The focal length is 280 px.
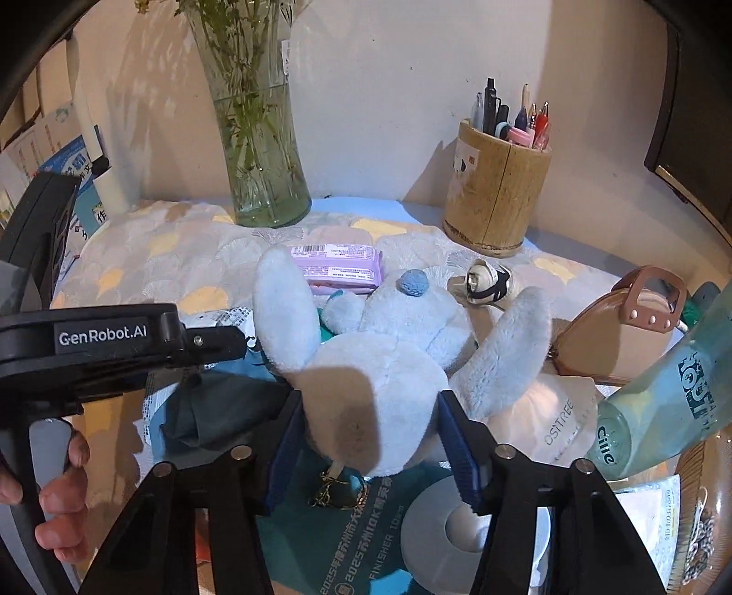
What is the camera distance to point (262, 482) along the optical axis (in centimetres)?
6.5

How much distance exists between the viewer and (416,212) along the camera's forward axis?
309 mm

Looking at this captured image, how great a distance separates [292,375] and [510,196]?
21.7 cm

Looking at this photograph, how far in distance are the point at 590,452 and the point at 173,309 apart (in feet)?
0.799

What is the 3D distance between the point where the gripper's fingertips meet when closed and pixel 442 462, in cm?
5.2

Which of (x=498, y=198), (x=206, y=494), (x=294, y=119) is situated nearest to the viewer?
(x=206, y=494)

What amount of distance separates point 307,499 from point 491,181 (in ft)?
0.846

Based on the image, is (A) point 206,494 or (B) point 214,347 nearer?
(A) point 206,494

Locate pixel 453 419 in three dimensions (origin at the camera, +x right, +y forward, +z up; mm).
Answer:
(30, 94, -34)

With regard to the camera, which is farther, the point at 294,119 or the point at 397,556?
the point at 294,119

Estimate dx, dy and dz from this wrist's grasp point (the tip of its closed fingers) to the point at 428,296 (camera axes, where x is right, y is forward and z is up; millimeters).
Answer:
(28, 8, 50)

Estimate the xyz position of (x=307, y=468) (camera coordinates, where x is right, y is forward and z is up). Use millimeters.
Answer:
(-32, 129, -74)

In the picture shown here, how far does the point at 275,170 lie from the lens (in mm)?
250

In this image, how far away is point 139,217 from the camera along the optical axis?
300 millimetres

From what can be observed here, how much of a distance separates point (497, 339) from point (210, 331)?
0.132m

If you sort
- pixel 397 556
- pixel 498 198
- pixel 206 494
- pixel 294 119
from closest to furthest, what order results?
pixel 206 494, pixel 397 556, pixel 498 198, pixel 294 119

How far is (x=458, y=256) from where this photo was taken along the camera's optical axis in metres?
0.239

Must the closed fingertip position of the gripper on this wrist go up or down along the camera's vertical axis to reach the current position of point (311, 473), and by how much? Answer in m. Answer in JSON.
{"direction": "down", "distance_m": 0.039}

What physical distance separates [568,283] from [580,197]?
13.3 cm

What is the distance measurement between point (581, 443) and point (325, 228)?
0.267 metres

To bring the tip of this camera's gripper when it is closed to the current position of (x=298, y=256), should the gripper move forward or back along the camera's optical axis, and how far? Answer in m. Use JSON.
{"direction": "forward", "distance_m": 0.087}

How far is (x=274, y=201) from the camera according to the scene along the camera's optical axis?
0.266 m

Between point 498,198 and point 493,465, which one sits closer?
point 493,465

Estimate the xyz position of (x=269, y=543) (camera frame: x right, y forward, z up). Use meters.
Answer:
(-0.051, 0.105, -0.112)

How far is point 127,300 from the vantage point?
0.709ft

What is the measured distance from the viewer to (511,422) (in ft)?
0.348

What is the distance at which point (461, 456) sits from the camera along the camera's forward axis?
0.081 meters
